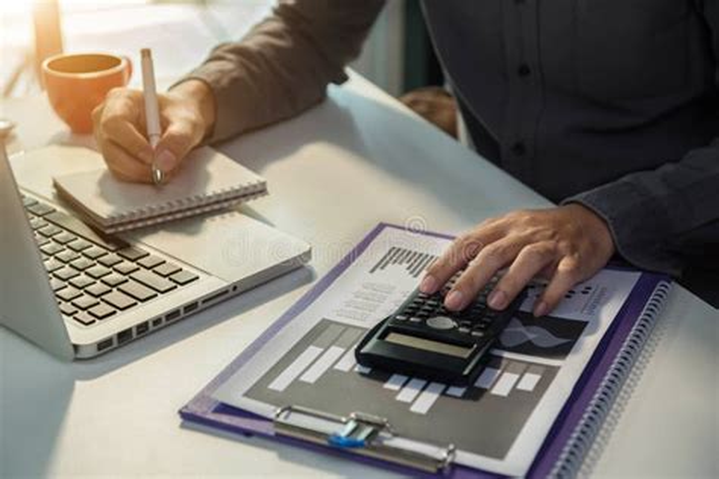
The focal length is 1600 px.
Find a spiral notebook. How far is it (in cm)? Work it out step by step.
Position in the image: (164, 199)
Opposite edges: (62, 197), (264, 181)
Apparent size = √((264 - 62)² + (197 - 181)²) = 203 px
Real size ≈ 17.3 cm
Distance = focal length × real size / apparent size = 1600 × 17.3 / 203 = 136.4 cm
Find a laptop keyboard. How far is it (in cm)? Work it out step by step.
Position in the image: (97, 267)
Opposite edges: (31, 226), (158, 296)
Apparent size = √((158 - 31)² + (296 - 226)²) = 145 px
Real size ≈ 11.3 cm
Distance = focal length × real size / apparent size = 1600 × 11.3 / 145 = 124.7 cm
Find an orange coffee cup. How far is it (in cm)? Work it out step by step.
Position in the image: (82, 84)
Opposite edges: (52, 105), (125, 56)
Apparent size = √((125 - 52)² + (105 - 56)²) = 88 px
Real size ≈ 8.5 cm
Distance = focal length × real size / apparent size = 1600 × 8.5 / 88 = 154.5 cm
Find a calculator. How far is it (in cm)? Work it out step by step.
Position in the image: (436, 337)
Opposite edges: (355, 355), (524, 299)
Apparent size = √((524 - 355)² + (355 - 299)²) = 178 px
Real size ≈ 12.6 cm
Distance = focal length × real size / apparent size = 1600 × 12.6 / 178 = 113.3 cm
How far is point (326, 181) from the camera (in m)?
1.456
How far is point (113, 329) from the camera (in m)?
1.171
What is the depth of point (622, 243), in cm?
128.4
